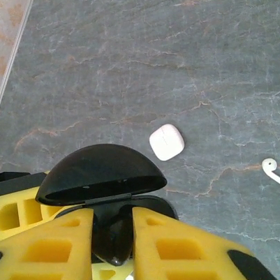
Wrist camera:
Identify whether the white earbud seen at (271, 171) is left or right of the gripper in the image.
Right
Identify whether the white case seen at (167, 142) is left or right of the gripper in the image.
Right
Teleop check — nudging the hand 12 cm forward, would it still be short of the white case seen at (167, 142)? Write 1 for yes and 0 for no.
1
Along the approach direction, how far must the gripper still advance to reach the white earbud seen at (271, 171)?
19.4 cm
